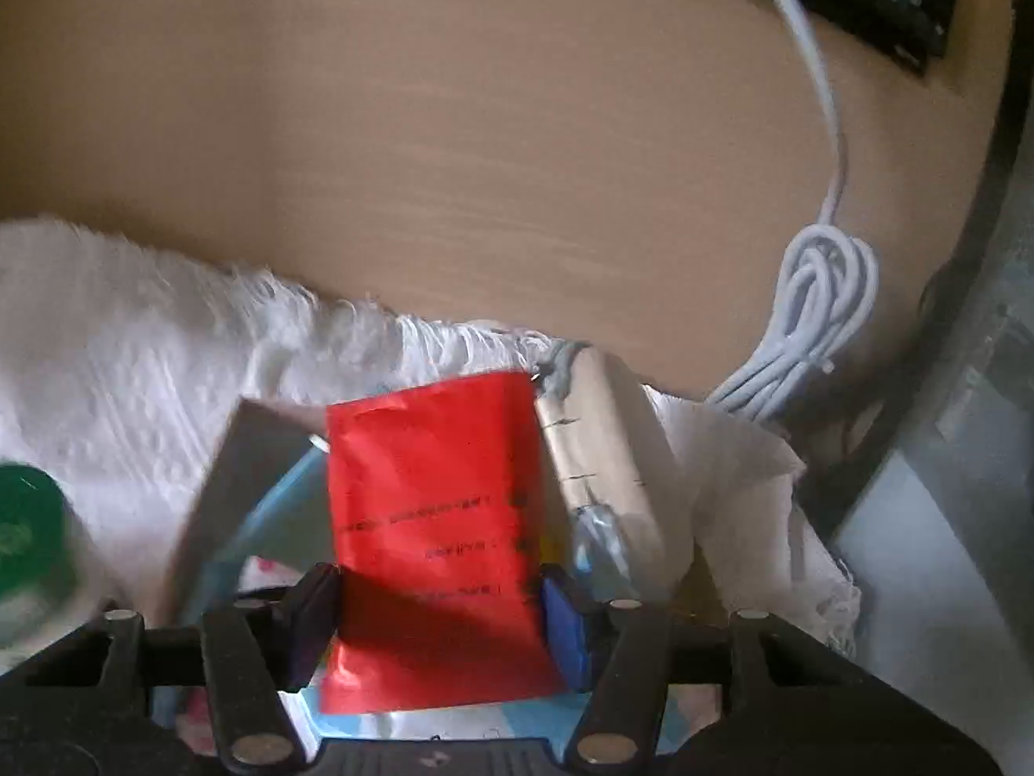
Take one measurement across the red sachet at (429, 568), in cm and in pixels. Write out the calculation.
Physical span ~ 7.3 cm
Edges: (414, 389), (442, 706)
Span in pixels = sqrt((442 - 414)**2 + (706 - 389)**2) = 318 px
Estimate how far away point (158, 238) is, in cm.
26.2
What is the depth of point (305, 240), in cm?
26.5
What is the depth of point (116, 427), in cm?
24.6
